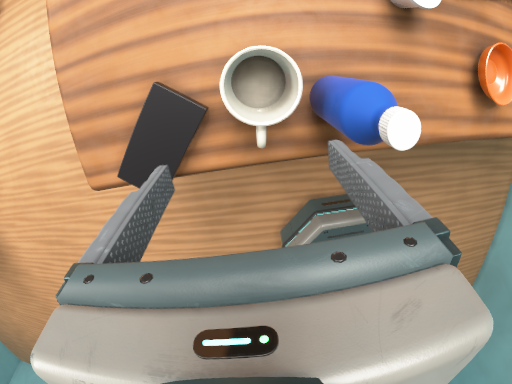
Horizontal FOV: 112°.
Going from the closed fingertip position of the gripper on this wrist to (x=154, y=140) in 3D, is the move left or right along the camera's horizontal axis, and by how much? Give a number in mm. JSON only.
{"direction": "left", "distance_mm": 147}

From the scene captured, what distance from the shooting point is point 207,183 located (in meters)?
1.24

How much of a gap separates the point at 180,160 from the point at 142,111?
95 millimetres

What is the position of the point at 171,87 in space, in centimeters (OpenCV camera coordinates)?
(-12.5, -15.5, 35.5)

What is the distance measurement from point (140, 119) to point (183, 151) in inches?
3.26

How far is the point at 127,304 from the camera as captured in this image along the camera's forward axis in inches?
2.55

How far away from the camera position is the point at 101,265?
81 millimetres

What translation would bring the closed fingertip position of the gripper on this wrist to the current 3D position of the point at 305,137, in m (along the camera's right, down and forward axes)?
(0.082, -0.064, 0.189)

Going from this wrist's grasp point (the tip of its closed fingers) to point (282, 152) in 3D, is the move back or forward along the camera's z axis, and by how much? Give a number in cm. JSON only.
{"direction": "forward", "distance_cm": 20.0}

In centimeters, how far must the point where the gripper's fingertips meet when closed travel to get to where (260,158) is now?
20.7

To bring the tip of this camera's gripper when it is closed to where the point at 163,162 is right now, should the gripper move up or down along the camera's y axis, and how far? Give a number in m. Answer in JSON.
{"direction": "up", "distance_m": 0.025}

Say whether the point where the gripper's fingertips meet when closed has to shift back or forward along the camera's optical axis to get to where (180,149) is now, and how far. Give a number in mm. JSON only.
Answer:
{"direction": "forward", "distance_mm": 172}

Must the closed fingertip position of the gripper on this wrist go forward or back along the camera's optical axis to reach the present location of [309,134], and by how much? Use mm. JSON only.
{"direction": "forward", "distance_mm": 187}

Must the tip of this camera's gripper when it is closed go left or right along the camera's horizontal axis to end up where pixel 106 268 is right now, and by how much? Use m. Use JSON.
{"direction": "left", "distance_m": 0.047}

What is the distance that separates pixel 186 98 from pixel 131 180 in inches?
6.46

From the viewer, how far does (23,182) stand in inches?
46.94

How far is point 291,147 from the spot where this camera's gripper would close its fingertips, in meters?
0.21

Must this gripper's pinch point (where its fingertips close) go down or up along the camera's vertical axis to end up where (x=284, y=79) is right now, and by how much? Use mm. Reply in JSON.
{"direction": "up", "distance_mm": 140}

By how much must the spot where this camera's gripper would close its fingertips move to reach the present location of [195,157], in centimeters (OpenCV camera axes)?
(-9.0, -3.4, 19.9)

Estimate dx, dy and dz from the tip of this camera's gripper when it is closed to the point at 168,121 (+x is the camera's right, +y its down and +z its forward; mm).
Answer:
(-122, -82, 152)
